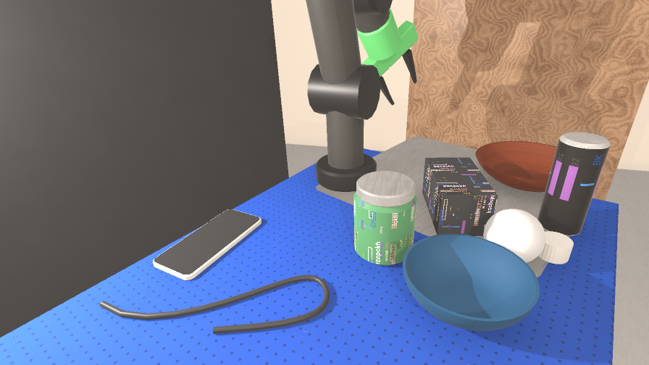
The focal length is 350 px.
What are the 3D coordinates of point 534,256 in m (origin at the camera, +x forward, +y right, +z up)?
(0.407, 0.244, -0.086)

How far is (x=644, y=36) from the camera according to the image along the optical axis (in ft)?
2.315

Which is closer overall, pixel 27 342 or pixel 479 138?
pixel 27 342

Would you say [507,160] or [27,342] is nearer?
[27,342]

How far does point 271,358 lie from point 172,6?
0.622 metres

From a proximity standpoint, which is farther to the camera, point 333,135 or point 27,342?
point 333,135

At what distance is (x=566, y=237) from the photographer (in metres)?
0.438

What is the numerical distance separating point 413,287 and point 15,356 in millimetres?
400

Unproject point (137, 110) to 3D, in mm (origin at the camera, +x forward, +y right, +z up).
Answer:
(638, -339, 131)

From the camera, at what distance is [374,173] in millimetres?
451

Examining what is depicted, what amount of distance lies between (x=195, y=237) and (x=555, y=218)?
0.497 m

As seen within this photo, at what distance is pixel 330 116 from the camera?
0.593m

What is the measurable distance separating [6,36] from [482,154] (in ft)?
2.512

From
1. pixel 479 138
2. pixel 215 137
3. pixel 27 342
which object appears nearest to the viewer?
pixel 27 342

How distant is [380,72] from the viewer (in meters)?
0.736

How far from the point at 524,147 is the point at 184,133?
680mm

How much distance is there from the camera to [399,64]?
278.4 cm

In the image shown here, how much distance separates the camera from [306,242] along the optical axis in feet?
1.623

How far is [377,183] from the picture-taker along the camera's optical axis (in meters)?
0.426

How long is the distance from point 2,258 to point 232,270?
38.0cm

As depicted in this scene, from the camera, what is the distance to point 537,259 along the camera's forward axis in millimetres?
440

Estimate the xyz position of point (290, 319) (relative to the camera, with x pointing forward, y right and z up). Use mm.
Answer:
(365, -36, -143)

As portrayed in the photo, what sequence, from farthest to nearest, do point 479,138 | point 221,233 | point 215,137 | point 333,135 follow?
point 479,138 → point 215,137 → point 333,135 → point 221,233
